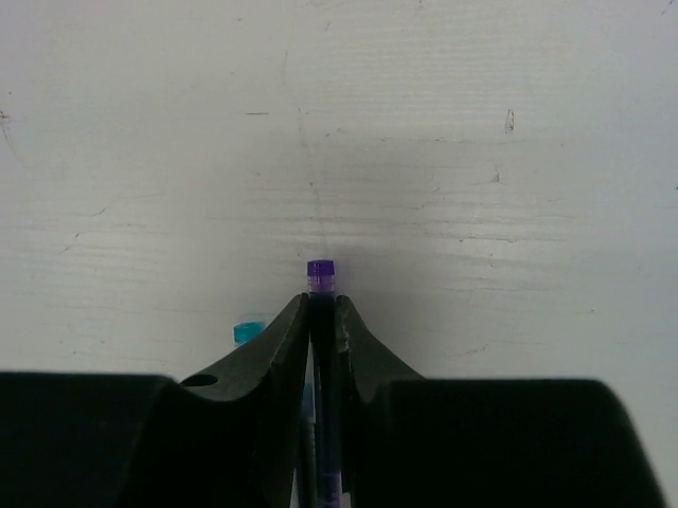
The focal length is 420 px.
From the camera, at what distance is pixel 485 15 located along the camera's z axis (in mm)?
137

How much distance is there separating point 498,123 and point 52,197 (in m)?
0.170

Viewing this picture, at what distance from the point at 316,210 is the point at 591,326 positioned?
104mm

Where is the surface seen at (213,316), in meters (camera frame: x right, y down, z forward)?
(-0.048, 0.022, 0.158)

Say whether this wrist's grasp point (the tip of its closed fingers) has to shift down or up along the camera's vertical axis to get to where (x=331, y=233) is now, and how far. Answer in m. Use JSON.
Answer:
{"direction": "up", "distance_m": 0.026}

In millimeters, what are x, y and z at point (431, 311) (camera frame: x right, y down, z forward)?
(33, 18, 147)

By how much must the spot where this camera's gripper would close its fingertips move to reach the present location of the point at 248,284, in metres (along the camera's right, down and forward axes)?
(-0.028, -0.008, 0.005)

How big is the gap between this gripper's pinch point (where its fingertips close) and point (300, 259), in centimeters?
1.9

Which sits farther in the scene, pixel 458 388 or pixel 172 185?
pixel 172 185

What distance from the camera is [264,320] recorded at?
6.11 inches

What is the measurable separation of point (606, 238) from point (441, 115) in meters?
0.069

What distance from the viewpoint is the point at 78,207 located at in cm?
16.1

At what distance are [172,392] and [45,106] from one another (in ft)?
0.565

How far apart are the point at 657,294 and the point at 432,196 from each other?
0.269 ft

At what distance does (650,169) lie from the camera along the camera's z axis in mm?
135

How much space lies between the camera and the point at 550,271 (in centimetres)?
14.1

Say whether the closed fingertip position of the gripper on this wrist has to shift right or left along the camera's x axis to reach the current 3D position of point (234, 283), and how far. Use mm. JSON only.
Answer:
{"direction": "left", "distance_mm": 33}

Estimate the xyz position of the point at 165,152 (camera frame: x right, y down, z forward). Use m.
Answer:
(-0.065, -0.040, 0.155)

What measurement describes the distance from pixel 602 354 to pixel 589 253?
0.115 ft

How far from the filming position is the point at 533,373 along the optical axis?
14.5 cm

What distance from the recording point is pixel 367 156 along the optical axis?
0.146 meters

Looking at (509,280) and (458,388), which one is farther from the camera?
(509,280)

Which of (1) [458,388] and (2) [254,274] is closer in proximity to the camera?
(1) [458,388]

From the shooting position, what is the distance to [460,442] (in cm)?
3.2

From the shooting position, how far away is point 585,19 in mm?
134
